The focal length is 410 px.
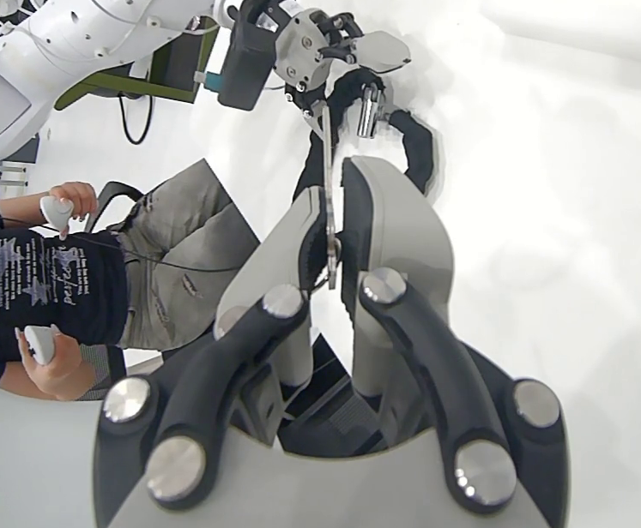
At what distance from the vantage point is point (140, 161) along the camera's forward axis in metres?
2.44

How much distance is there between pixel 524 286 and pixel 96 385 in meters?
1.11

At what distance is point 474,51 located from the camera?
338mm

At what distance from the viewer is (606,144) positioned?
272mm

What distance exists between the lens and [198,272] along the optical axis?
0.92 meters

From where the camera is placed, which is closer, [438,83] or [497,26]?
[497,26]

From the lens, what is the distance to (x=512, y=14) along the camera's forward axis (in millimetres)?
265

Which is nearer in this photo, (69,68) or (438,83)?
(438,83)

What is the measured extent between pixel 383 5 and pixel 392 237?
41.8 centimetres

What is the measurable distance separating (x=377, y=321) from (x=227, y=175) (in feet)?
2.03

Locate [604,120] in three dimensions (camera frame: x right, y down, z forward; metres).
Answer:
(0.209, -0.103, 0.270)

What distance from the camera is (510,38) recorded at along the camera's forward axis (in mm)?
312

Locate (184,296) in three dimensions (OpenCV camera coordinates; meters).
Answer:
(-0.300, 0.068, 0.935)

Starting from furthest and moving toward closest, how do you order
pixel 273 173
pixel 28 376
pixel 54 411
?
pixel 28 376
pixel 273 173
pixel 54 411

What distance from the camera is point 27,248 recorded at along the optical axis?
870 mm

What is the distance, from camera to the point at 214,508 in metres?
0.06

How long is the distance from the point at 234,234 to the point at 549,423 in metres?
0.86
